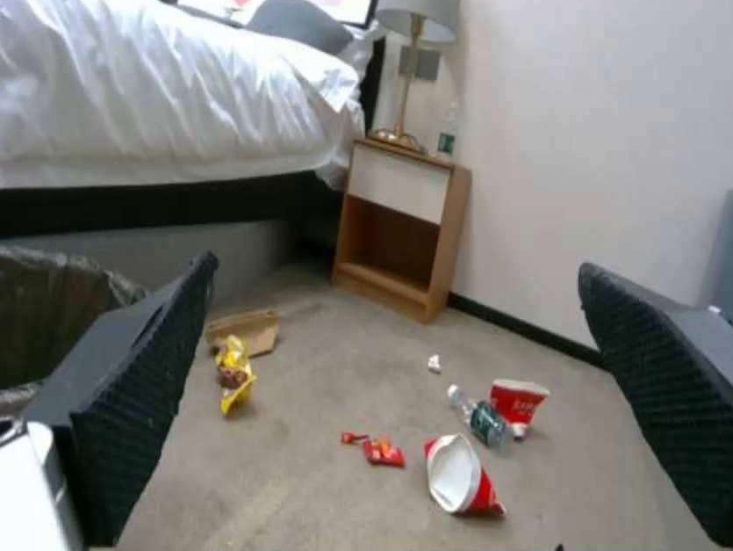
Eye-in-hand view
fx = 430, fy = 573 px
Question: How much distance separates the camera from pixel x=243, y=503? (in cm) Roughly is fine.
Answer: Approximately 62 cm.

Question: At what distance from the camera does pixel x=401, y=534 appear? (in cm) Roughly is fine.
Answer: 63 cm from the camera.

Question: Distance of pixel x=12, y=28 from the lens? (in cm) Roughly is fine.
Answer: I'd estimate 61 cm.

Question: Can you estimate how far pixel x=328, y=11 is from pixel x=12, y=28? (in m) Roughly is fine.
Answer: roughly 1.24 m

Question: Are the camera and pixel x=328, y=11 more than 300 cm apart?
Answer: nope

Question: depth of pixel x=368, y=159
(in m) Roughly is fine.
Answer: The camera is 1.46 m from pixel x=368, y=159.

